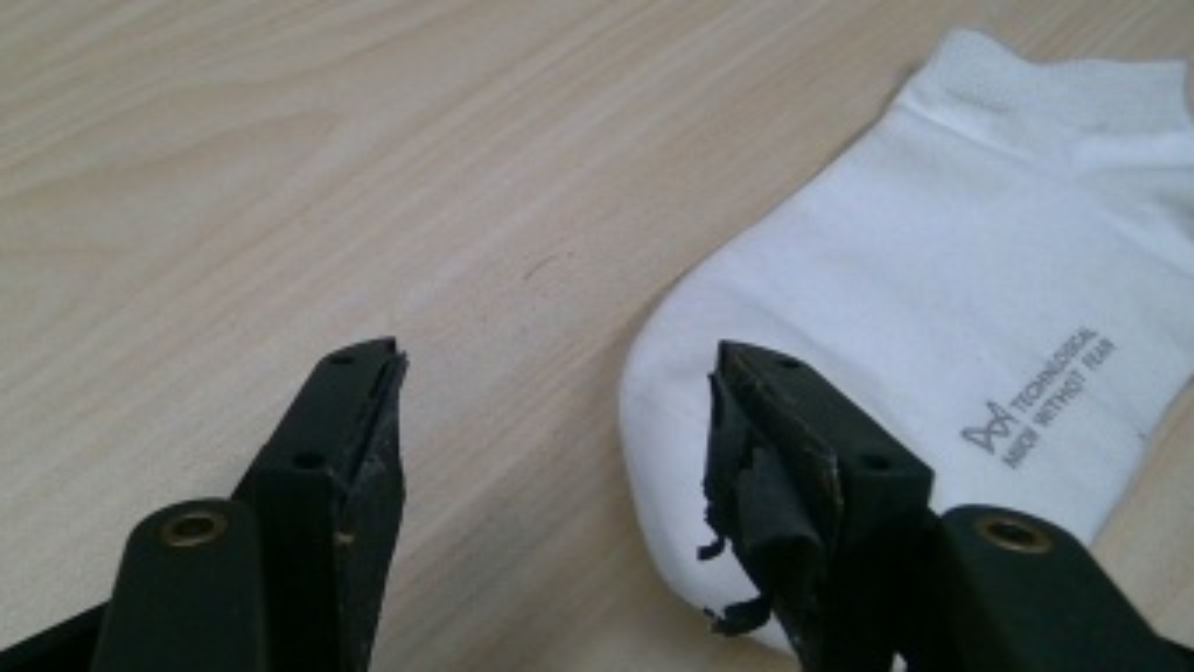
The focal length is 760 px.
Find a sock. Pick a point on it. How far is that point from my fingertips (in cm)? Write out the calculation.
Where the fingertips would meet: pixel (558, 414), depth ≈ 11.4 cm
Sock: pixel (940, 348), depth ≈ 15.5 cm
Forward = object depth − fingertip depth = 15.5 − 11.4 = 4.1 cm
Right of the fingertips ≈ 8.2 cm
Down from the fingertips ≈ -1.1 cm
Straight-line distance = √(forward² + right² + down²) = √(4.1² + 8.2² + (-1.1)²) = 9.2 cm
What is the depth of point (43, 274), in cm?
14.7
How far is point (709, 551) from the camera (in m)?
0.11
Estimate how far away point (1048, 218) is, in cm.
17.3
